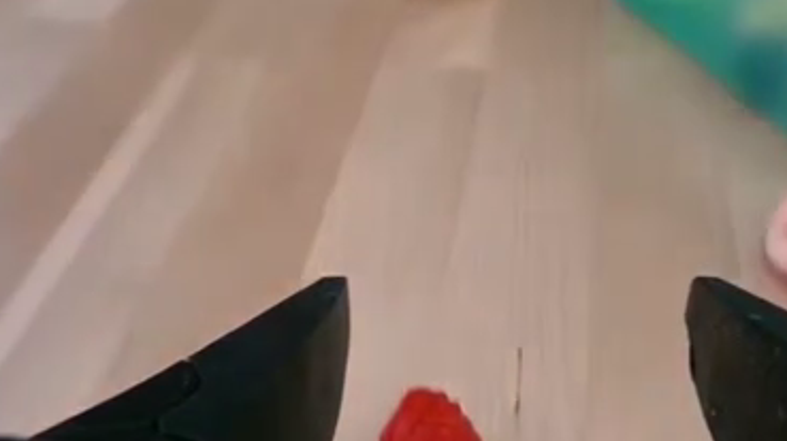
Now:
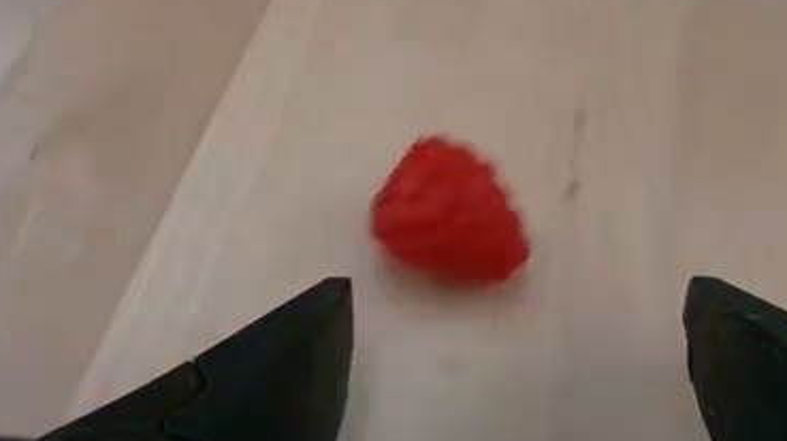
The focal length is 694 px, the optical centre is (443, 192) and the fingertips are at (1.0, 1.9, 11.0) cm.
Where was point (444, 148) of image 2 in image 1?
[425, 396]
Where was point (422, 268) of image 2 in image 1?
out of view
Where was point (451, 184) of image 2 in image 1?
[430, 421]
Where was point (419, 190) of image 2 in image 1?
[409, 428]
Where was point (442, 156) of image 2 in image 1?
[423, 402]
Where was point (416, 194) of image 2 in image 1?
[408, 432]
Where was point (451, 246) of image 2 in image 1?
out of view
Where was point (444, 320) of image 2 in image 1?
out of view
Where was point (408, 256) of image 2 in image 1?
out of view
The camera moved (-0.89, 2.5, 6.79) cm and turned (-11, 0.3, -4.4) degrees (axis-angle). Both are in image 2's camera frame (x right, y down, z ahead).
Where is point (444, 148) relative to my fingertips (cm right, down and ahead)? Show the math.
Match in image 1: (425, 396)
Lens distortion: small
Without the rotation = (425, 396) rotated by (11, -0.3, 4.4) degrees = (412, 255)
Disparity in y = 255 - 148 = 107 px
Pixels from centre = 255 - 192 = 63 px
Depth = (focal length * move down - pixels from centre * move ahead) / disparity = (694 * 2.5 - 63 * 6.79) / 107 = (1735 - 427.77) / 107 = 1307.23 / 107 = 12.2 cm
Right of the camera = (x - centre x) * depth / focal length = (444 - 443) * 12.2 / 694 = 0.0 cm
Down from the camera = (y - centre y) * depth / focal length = (148 - 192) * 12.2 / 694 = -0.8 cm
From the fingertips = (right, down, depth) - fingertips = (0.0, -0.8, 12.2) - (1.0, 1.9, 11.0) = (-1.0, -2.7, 1.2) cm
Between the fingers? no
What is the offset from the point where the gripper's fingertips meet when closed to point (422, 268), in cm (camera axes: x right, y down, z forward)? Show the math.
Match in image 1: out of view, so can't triangulate
Depth by eye ~ 12.3 cm
Right of the camera = (x - centre x) * depth / focal length = (422 - 443) * 12.3 / 694 = -0.4 cm
Down from the camera = (y - centre y) * depth / focal length = (268 - 192) * 12.3 / 694 = 1.3 cm
From the fingertips = (right, down, depth) - fingertips = (-0.4, 1.3, 12.3) - (1.0, 1.9, 11.0) = (-1.4, -0.6, 1.3) cm
Between the fingers? maybe
